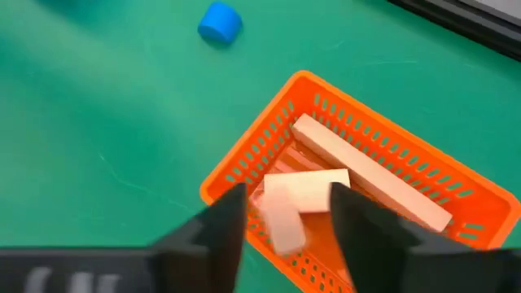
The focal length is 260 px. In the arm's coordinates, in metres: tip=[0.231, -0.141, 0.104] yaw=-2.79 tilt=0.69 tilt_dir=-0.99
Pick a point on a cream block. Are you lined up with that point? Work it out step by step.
Cream block: pixel (298, 194)
Spot straight below the gripper: (298, 206)
Gap right in the picture ≈ 0.001 m
Gap up in the picture ≈ 0.008 m
Picture right, in the arm's axes = (cos(yaw), sin(yaw)) = (cos(-2.79), sin(-2.79)) = (-0.939, -0.344)
Picture up, in the arm's axes = (-sin(yaw), cos(yaw)) = (0.344, -0.939)
Move = gap right × picture right + gap up × picture up = 0.001 × (-0.939, -0.344) + 0.008 × (0.344, -0.939) = (0.002, -0.008) m
New position = tip + move = (0.231, -0.141) + (0.002, -0.008) = (0.233, -0.149) m
Length of the move = √(0.002² + (-0.008)²) = 0.008 m
Lined up (within 0.02 m)? 0.008 < 0.02, so yes
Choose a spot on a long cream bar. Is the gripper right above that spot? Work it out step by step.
Long cream bar: pixel (366, 174)
Spot straight below the gripper: (298, 206)
Gap right in the picture ≈ 0.047 m
Gap up in the picture ≈ 0.021 m
Picture right, in the arm's axes = (cos(yaw), sin(yaw)) = (cos(-2.79), sin(-2.79)) = (-0.939, -0.344)
Picture up, in the arm's axes = (-sin(yaw), cos(yaw)) = (0.344, -0.939)
Move = gap right × picture right + gap up × picture up = 0.047 × (-0.939, -0.344) + 0.021 × (0.344, -0.939) = (-0.037, -0.036) m
New position = tip + move = (0.231, -0.141) + (-0.037, -0.036) = (0.194, -0.177) m
Length of the move = √((-0.037)² + (-0.036)²) = 0.052 m
Lined up (within 0.02 m)? 0.052 ≥ 0.02, so no
